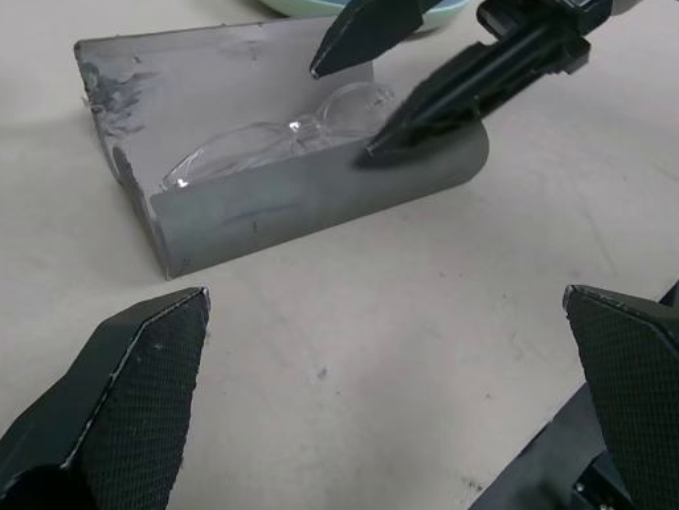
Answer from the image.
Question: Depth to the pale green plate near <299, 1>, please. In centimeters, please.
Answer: 33.7

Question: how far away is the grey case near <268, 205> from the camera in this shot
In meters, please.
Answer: 0.190

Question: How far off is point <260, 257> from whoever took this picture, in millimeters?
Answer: 201

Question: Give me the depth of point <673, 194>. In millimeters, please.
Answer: 274

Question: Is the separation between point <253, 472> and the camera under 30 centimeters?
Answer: yes

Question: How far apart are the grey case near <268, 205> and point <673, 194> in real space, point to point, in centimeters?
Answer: 22.1

